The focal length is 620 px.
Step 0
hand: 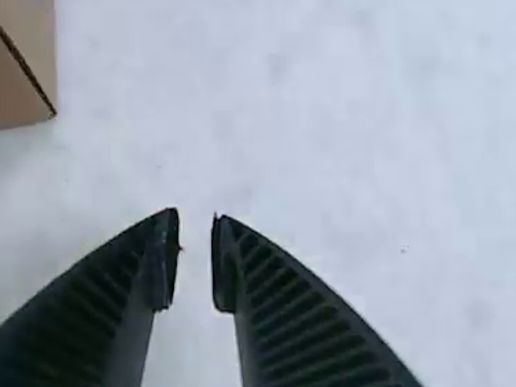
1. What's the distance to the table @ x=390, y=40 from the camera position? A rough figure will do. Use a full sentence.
Relative to the camera, the table @ x=390, y=40 sits at a depth of 22 centimeters.
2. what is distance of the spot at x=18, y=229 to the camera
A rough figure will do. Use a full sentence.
From the lens, the spot at x=18, y=229 is about 20 centimeters away.
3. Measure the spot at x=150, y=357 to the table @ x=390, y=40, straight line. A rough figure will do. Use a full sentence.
The table @ x=390, y=40 lies at a distance from the spot at x=150, y=357 of about 13 centimeters.
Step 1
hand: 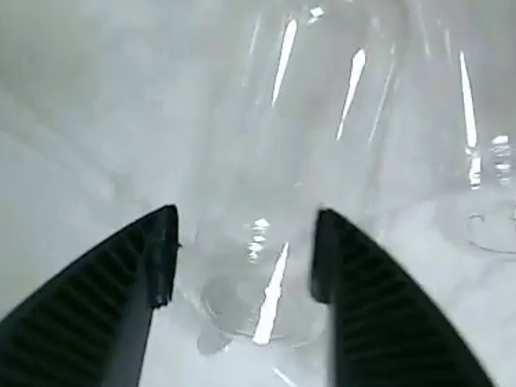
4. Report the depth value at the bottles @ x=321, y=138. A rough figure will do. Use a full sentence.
Relative to the camera, the bottles @ x=321, y=138 sit at a depth of 20 centimeters.
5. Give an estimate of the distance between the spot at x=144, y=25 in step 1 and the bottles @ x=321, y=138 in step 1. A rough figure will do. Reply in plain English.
Straight-line distance, the spot at x=144, y=25 in step 1 to the bottles @ x=321, y=138 in step 1: 7 centimeters.
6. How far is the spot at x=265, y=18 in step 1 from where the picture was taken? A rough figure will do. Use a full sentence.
The spot at x=265, y=18 in step 1 sits 18 centimeters from the camera.
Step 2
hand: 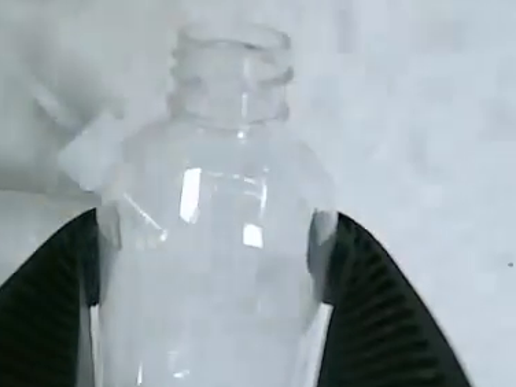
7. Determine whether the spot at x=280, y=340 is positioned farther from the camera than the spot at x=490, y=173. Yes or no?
No.
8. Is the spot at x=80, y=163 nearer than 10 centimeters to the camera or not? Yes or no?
No.
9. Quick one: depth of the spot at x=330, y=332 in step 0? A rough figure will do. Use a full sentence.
The camera is separated from the spot at x=330, y=332 in step 0 by 10 centimeters.
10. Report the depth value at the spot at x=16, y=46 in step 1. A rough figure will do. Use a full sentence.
Relative to the camera, the spot at x=16, y=46 in step 1 sits at a depth of 18 centimeters.
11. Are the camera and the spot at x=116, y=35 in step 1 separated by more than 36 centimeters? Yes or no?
No.
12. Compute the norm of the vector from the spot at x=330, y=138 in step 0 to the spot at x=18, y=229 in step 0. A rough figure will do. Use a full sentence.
As the crow flies, the spot at x=330, y=138 in step 0 to the spot at x=18, y=229 in step 0 is 11 centimeters.
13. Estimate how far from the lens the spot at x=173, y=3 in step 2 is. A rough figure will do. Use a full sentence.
The spot at x=173, y=3 in step 2 appears at a camera distance of 18 centimeters.
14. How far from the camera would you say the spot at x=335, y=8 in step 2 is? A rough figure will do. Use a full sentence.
The spot at x=335, y=8 in step 2 lies at roughly 19 centimeters from the camera.
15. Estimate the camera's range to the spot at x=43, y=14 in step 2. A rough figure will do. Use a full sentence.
The z-distance from the camera to the spot at x=43, y=14 in step 2 is 19 centimeters.
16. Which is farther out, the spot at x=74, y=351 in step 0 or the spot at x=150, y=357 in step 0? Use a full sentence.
For the spot at x=74, y=351 in step 0 versus the spot at x=150, y=357 in step 0, the deeper object is the spot at x=150, y=357 in step 0.
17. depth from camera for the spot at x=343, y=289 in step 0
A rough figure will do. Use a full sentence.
Seen from the camera, the spot at x=343, y=289 in step 0 lies at a depth of 19 centimeters.
